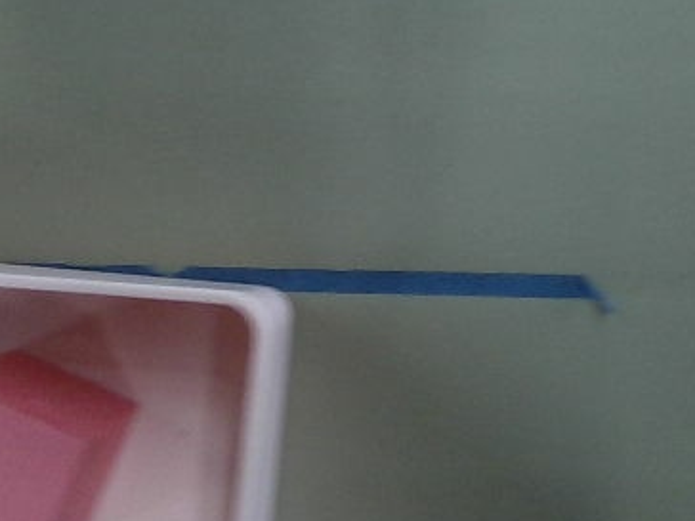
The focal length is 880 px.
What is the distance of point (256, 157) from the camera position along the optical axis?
0.371 metres

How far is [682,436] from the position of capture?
363 mm

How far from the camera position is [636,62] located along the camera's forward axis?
1.160 ft

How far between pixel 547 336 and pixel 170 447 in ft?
0.541

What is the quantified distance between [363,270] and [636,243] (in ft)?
0.370

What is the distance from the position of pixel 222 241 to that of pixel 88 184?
0.063m

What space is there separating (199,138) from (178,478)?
14.4 centimetres

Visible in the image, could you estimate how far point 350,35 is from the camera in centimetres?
36.4

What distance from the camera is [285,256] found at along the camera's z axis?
1.223 ft

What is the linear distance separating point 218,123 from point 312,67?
0.046m

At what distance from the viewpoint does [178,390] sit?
38.0 cm

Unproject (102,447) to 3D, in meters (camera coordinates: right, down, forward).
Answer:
(-0.094, 0.071, 0.346)

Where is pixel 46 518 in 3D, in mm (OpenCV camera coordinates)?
(-107, 92, 324)

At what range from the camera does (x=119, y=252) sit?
0.379 m

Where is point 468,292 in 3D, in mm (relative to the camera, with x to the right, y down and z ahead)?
(50, 13, 367)

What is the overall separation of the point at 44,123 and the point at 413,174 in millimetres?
159

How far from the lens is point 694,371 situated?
360 mm

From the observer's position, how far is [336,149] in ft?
1.207
